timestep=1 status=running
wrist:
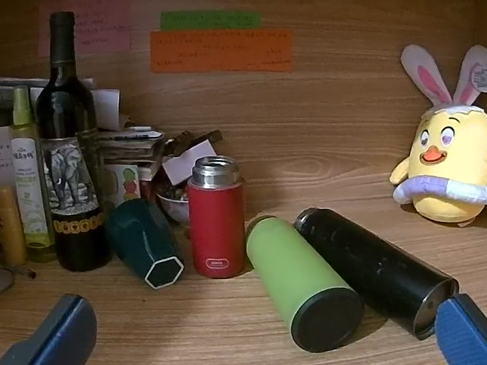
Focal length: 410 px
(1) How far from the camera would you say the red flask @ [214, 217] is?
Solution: 42.4 centimeters.
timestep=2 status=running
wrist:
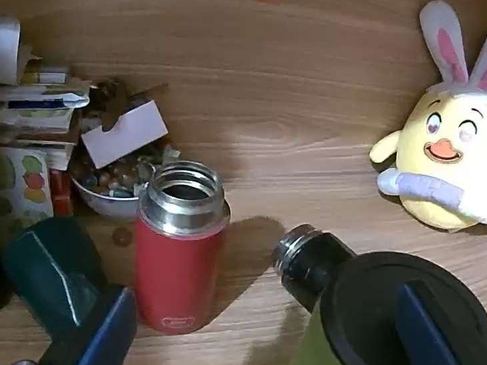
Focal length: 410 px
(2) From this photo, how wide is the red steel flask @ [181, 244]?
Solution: 5.7 centimeters.
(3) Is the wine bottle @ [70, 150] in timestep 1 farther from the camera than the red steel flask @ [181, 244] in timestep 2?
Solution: Yes.
